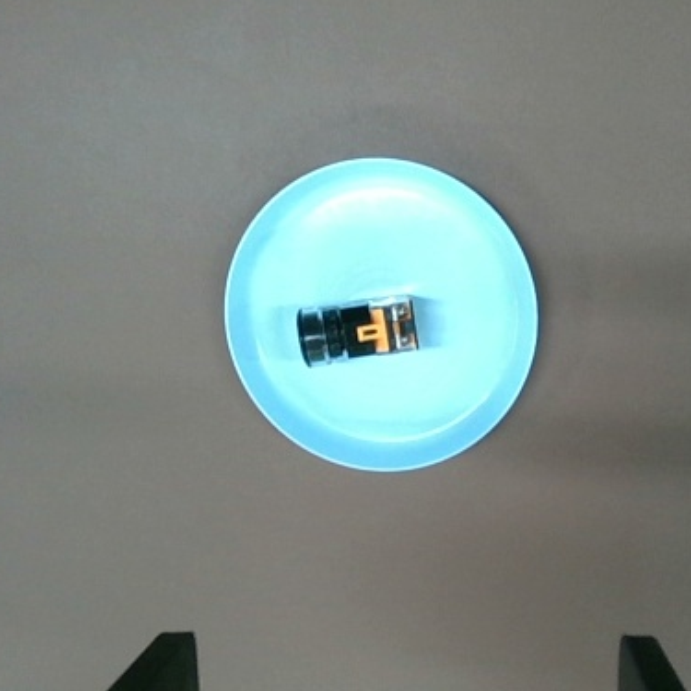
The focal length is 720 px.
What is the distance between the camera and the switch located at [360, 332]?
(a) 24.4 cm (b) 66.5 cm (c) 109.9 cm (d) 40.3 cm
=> d
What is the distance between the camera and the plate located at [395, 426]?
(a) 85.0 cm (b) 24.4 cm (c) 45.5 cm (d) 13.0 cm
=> c
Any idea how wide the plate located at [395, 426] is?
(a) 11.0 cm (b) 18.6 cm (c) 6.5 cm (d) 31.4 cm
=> b
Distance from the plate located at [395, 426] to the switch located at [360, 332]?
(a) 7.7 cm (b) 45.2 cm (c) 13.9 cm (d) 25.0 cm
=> a
